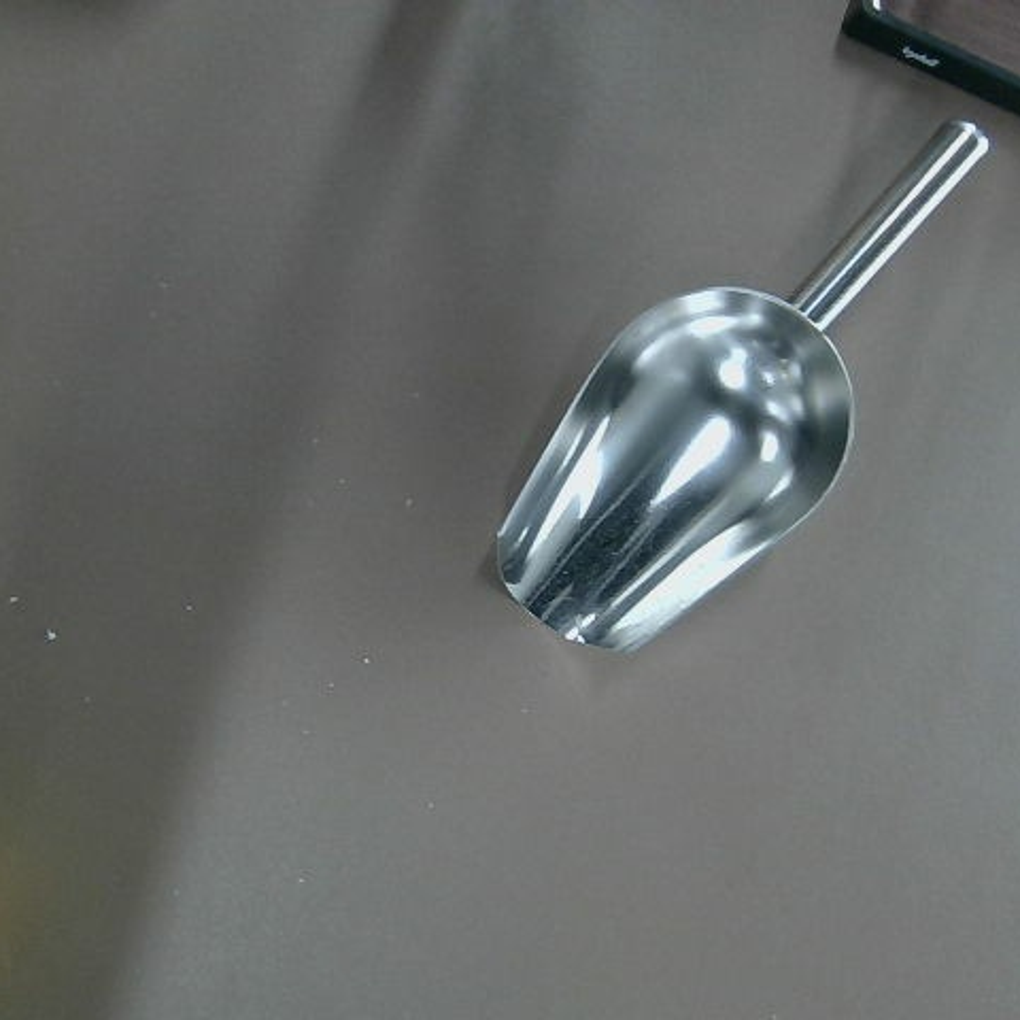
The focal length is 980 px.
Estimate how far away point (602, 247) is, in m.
0.398
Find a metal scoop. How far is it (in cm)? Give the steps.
Pixel: (676, 466)
Opposite edges: (686, 293), (838, 473)
Apparent span = sqrt((838 - 686)**2 + (473 - 293)**2) = 236 px
Real span ~ 8.7 cm
Depth = focal length * real span / apparent span = 980 * 8.7 / 236 = 36.1 cm
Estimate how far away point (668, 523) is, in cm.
37.4
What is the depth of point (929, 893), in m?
0.401
